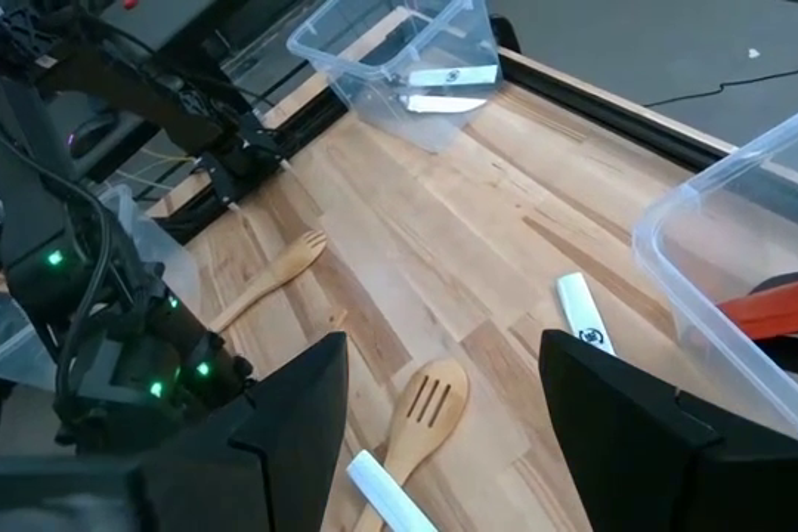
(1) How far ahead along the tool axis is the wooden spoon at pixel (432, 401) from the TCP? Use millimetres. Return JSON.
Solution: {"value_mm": 265}
